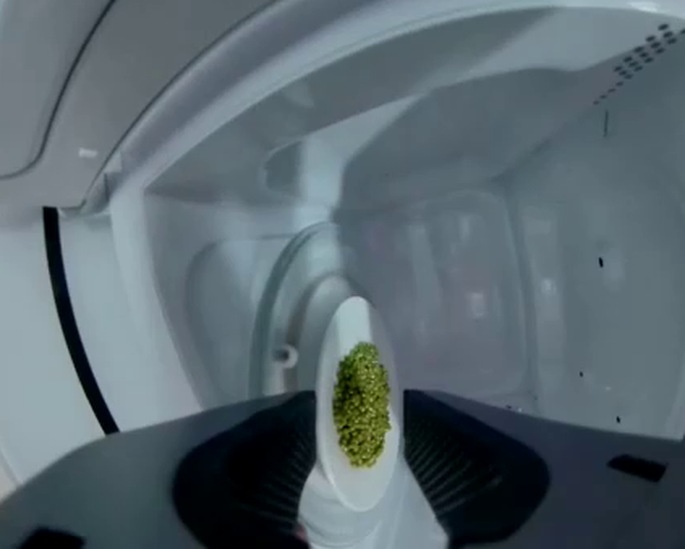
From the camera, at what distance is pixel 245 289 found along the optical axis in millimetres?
113

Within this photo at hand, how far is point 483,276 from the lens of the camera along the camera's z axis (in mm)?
239

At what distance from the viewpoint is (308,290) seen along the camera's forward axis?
0.15 m

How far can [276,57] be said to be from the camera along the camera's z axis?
4.1 centimetres

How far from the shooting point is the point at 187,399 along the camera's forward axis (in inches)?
3.12

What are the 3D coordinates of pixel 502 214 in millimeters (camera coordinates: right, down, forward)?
(165, -62, 218)

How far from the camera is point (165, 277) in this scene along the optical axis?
79 millimetres

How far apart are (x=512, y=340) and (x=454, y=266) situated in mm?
115

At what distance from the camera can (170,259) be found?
0.08m

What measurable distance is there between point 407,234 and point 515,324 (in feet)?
0.54

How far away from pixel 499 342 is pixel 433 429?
0.756 ft

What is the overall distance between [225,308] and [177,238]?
35mm

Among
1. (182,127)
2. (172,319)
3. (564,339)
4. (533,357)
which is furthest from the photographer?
(533,357)

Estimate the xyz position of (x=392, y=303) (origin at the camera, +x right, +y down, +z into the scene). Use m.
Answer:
(0.058, 0.034, 0.280)

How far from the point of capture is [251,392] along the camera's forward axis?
0.10 metres

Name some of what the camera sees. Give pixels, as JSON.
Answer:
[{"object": "white plate", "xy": [355, 347]}]

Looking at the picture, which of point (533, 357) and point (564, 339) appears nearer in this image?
point (564, 339)

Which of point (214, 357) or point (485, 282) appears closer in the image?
point (214, 357)
